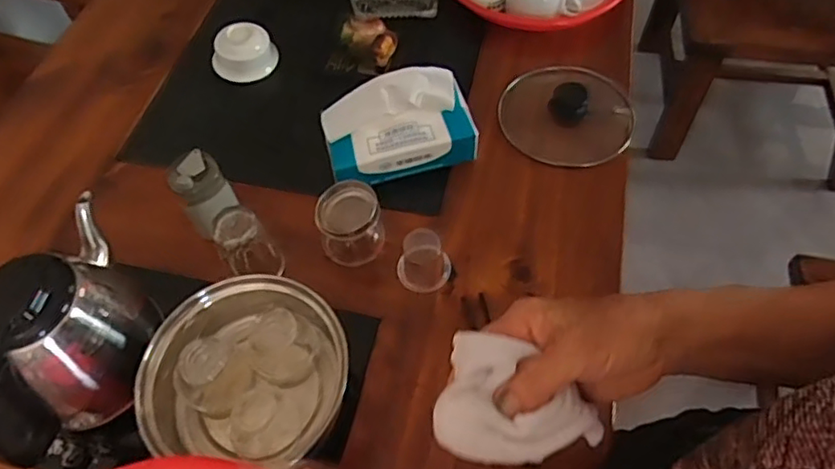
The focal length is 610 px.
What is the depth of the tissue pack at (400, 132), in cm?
65.6
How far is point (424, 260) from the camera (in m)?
0.57
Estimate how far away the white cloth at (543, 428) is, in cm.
33.4
